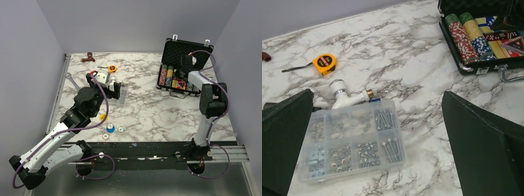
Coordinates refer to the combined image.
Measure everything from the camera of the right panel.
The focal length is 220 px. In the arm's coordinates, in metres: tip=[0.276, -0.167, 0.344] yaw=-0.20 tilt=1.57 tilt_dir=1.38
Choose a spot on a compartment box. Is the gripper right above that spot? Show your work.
Compartment box: pixel (352, 142)
Where the gripper would land: (386, 191)
Offset right in the image ≈ -0.070 m
Offset up in the image ≈ 0.091 m
Image right, in the arm's axes = (cos(yaw), sin(yaw)) = (cos(-0.20), sin(-0.20)) = (0.980, -0.199)
Image up, in the arm's axes = (-sin(yaw), cos(yaw)) = (0.199, 0.980)
Move = offset right × image right + offset up × image up = -0.070 × (0.980, -0.199) + 0.091 × (0.199, 0.980) = (-0.050, 0.103) m
Goal = tip + move = (0.276, -0.167) + (-0.050, 0.103) = (0.226, -0.064) m
Length of the move = √((-0.050)² + 0.103²) = 0.114 m
Lined up (within 0.02 m)? 0.114 ≥ 0.02, so no
